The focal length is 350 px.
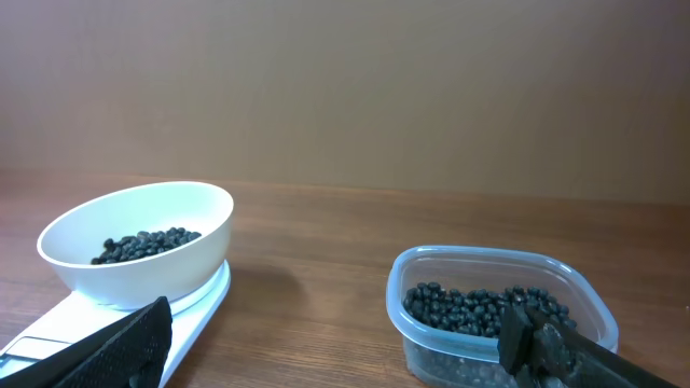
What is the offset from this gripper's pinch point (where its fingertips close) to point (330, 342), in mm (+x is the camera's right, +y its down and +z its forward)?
(-10, 103, 229)

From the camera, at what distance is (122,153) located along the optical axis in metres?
0.70

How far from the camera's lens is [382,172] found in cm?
62.4

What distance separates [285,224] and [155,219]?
0.575 feet

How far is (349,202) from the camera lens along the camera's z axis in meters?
0.59

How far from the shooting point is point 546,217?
527 mm

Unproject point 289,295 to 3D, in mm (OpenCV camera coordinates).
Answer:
(-57, 112, 381)

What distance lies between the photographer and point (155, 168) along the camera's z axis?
27.82 inches

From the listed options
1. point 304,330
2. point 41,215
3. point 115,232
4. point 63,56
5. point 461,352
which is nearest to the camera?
point 461,352

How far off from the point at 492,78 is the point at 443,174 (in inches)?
6.68

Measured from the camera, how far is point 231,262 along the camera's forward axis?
1.439 ft

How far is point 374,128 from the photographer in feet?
1.95

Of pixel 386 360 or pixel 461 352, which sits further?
pixel 386 360

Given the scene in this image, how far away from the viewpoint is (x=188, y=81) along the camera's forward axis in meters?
0.61

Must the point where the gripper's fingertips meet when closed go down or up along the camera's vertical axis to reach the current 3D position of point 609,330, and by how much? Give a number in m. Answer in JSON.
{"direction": "down", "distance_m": 0.058}

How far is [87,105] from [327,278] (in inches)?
23.88

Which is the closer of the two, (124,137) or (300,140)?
(300,140)

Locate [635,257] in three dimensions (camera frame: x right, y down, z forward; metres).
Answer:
(0.369, 0.080, 0.433)

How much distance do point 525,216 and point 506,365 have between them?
1.631 feet

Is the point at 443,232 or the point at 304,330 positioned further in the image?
the point at 443,232

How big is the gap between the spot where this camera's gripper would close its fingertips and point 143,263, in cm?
23.4

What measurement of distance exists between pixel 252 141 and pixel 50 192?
391mm

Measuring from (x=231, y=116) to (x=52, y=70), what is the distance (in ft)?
1.18

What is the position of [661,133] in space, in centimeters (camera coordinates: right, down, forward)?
(48.0, -9.0, 51.9)

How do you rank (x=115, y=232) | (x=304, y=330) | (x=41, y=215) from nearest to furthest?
(x=304, y=330) < (x=115, y=232) < (x=41, y=215)

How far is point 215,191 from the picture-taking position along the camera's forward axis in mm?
395

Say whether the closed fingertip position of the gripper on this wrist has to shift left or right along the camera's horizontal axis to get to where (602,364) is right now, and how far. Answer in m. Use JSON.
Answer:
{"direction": "right", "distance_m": 0.047}
